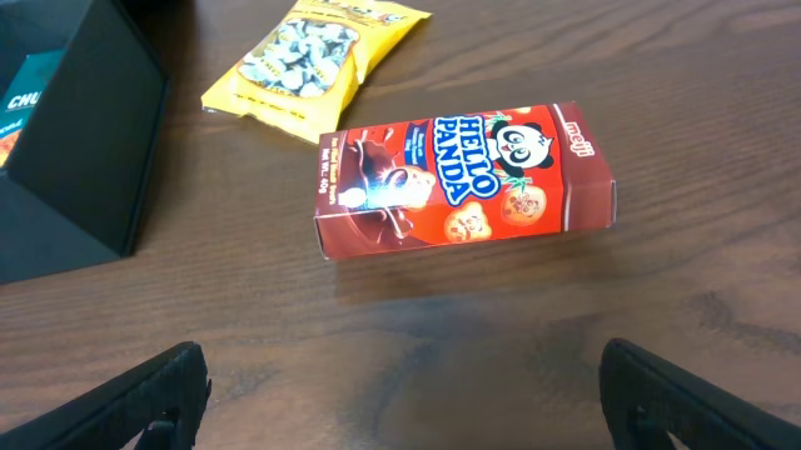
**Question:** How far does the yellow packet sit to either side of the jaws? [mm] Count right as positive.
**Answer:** -75

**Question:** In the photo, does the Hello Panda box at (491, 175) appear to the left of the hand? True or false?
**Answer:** False.

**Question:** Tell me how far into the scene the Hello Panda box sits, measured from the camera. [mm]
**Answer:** 191

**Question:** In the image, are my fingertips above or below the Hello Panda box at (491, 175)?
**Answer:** Below.

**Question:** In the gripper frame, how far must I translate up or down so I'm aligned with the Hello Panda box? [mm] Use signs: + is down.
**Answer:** -12

